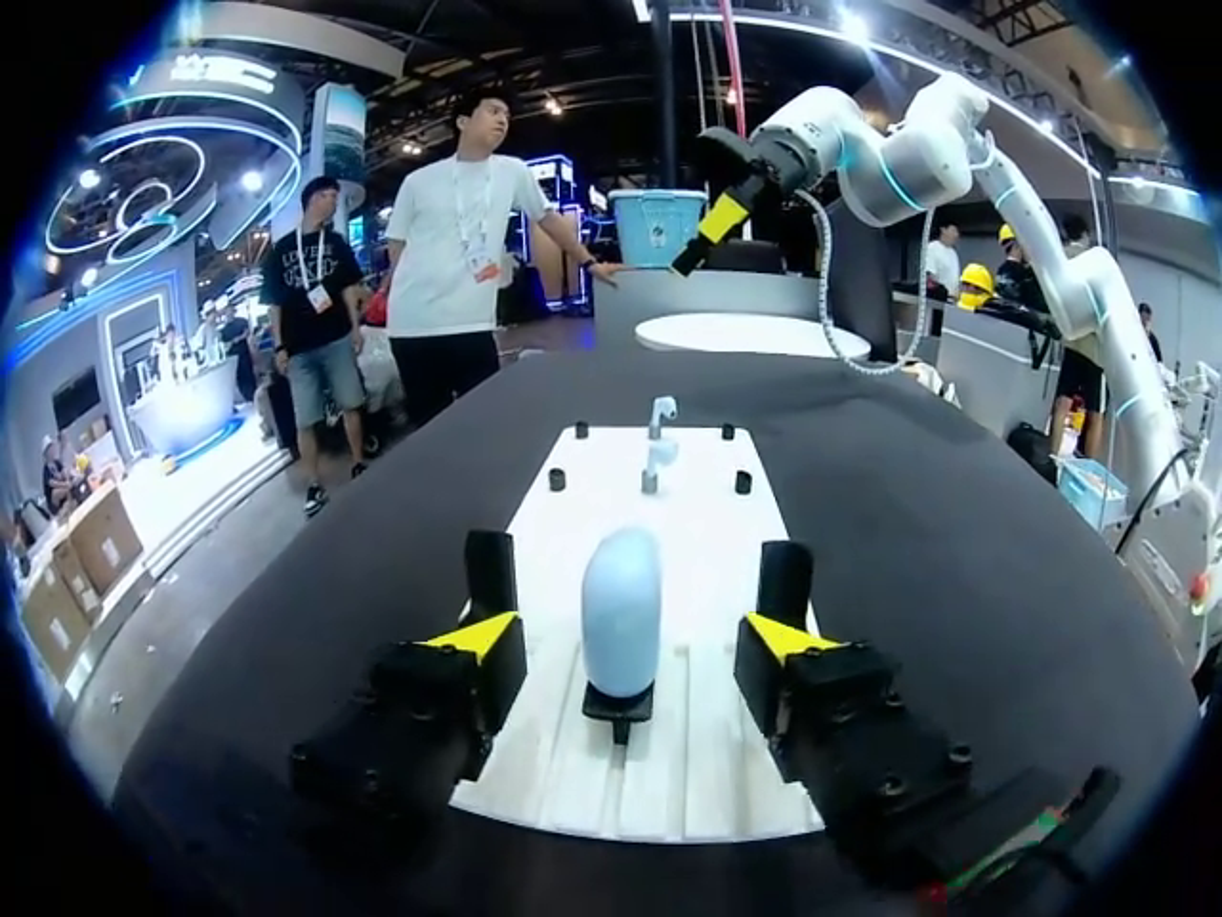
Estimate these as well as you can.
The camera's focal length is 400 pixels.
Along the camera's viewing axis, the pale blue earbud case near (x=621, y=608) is 10.0 cm out.
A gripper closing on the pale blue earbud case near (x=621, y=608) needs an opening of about 2.1 cm.
